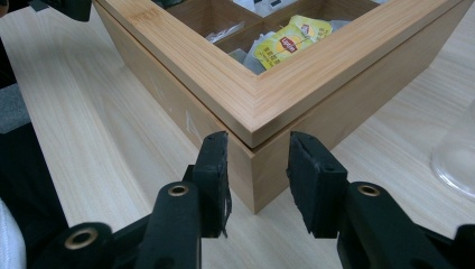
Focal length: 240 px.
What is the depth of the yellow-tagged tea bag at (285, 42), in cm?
14.1
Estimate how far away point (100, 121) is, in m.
0.229
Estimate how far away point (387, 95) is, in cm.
20.0
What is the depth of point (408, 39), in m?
0.146
